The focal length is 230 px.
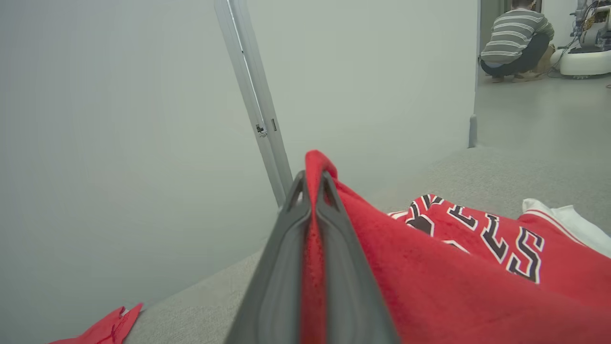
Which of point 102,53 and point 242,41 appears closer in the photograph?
point 102,53

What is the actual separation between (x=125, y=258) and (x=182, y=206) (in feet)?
0.531

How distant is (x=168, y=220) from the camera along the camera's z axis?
1.686 ft

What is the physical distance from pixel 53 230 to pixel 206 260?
0.307 metres

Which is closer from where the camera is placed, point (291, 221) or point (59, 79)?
point (291, 221)

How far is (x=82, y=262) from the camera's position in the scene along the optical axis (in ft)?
1.479

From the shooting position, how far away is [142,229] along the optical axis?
1.612 feet

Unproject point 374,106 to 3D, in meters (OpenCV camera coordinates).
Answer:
(0.214, -0.179, 0.718)

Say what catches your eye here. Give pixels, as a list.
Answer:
- red fabric (429,287)
- person (515,41)

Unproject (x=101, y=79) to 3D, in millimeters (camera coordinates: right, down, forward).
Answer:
(-364, -151, 398)

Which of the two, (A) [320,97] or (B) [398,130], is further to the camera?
(B) [398,130]

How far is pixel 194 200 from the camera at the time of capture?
0.529m

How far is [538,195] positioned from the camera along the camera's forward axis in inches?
13.17

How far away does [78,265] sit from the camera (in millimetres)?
449

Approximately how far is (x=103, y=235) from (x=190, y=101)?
12.98 inches

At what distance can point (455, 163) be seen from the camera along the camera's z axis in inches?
18.10

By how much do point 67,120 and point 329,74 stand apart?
558mm

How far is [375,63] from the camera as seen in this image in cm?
68.1
